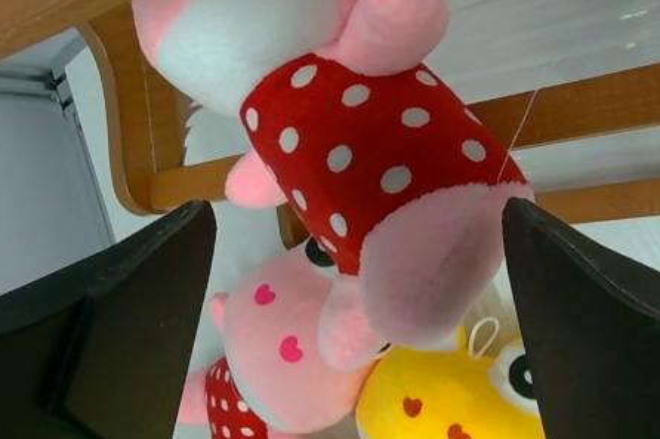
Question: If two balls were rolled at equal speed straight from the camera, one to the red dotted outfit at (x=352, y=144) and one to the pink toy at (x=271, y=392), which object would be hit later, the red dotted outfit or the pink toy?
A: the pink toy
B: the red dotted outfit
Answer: A

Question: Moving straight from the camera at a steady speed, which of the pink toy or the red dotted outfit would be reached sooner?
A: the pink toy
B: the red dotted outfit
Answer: B

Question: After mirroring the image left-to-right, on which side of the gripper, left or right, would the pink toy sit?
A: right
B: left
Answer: A

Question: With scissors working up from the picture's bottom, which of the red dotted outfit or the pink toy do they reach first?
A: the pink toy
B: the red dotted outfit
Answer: A

